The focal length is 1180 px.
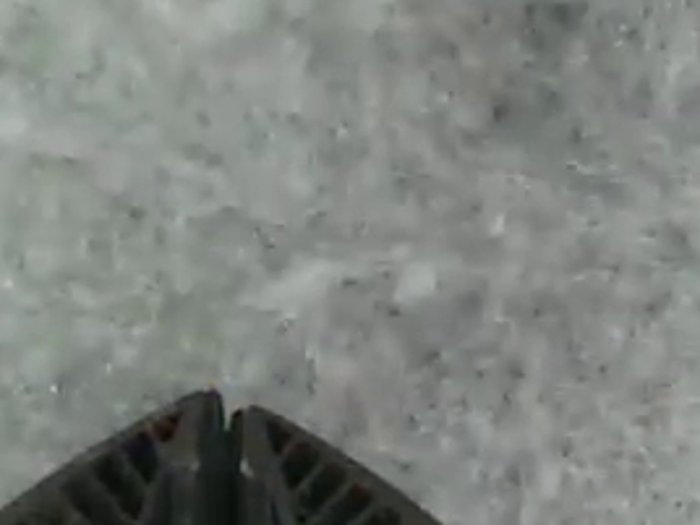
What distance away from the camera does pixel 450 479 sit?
0.14m

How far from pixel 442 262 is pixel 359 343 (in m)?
0.01

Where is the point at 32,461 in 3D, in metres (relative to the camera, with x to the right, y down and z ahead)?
(-0.032, 0.020, 0.119)

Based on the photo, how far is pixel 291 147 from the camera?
0.421 feet

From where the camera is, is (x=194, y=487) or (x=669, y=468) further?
(x=669, y=468)

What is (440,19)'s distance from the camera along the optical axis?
134 millimetres

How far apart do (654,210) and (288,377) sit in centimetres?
5.1

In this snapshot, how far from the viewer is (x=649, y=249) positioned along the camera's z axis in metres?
0.15

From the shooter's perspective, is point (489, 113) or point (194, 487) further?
point (489, 113)

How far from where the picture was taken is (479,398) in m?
0.14

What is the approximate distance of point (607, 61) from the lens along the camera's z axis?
0.14 meters

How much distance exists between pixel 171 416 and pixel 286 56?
0.133 feet

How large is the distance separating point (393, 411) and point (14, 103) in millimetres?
54

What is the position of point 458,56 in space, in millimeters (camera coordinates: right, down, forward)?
(12, -23, 135)

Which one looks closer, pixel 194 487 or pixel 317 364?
pixel 194 487

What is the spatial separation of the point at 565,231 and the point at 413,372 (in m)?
0.03

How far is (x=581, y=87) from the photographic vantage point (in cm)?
14.2

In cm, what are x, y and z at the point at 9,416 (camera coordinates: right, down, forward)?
(-3.4, 1.6, 11.8)

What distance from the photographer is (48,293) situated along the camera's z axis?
11.9 cm

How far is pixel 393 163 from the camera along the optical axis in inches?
5.25
